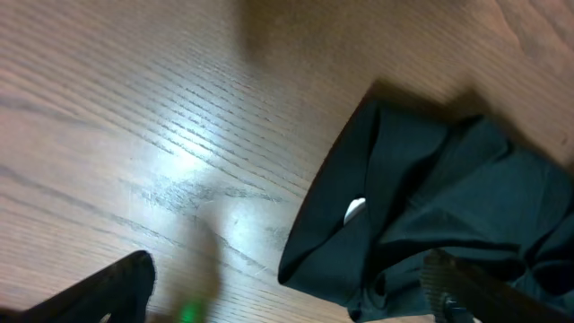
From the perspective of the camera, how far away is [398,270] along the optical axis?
25.3cm

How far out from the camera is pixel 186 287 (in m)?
0.266

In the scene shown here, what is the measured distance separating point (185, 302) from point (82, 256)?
0.098 metres

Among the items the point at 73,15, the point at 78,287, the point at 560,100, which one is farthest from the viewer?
the point at 560,100

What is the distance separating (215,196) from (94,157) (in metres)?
0.091

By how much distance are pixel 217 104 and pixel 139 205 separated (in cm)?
10.4

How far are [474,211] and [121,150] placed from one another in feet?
0.914

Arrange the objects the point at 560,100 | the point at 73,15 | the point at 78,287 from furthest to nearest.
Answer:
1. the point at 560,100
2. the point at 73,15
3. the point at 78,287

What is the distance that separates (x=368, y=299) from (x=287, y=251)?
8.6 centimetres

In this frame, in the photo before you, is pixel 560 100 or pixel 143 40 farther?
pixel 560 100

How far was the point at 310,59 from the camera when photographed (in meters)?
0.200

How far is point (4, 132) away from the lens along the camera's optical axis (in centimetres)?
19.8

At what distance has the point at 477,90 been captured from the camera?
22.1 centimetres

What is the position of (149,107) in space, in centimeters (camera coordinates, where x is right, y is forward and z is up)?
(-9.7, 20.1, 3.8)

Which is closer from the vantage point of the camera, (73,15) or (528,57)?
(73,15)

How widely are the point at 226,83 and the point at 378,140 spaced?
116 mm

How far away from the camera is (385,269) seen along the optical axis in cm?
25.3

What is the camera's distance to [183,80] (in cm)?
19.6

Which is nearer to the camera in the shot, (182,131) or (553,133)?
(182,131)

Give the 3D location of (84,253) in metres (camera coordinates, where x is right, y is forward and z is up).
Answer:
(-0.171, 0.241, -0.076)

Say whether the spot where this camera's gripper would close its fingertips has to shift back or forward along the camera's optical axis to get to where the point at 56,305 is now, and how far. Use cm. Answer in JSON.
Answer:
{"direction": "back", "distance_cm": 3.6}

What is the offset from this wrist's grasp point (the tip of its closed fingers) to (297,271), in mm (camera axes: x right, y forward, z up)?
(8, 165, -64)

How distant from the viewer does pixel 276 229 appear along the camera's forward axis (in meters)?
0.251

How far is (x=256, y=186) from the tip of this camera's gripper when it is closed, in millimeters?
141

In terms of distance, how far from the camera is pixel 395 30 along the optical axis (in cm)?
19.8

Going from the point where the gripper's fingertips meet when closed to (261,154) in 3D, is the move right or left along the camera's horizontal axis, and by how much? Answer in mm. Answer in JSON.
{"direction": "left", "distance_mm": 21}

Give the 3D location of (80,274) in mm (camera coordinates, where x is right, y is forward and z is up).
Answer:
(-181, 249, -97)
